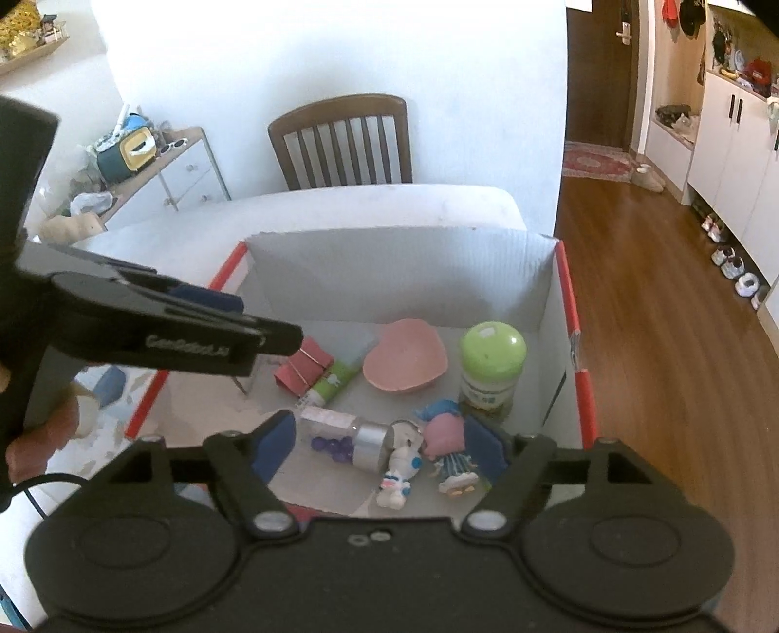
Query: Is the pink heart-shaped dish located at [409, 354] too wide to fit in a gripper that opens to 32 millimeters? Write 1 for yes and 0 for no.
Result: 1
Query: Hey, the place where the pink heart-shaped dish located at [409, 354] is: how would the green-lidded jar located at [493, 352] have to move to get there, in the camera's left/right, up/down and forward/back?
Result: left: 47 millimeters, down: 6 millimeters, forward: 85 millimeters
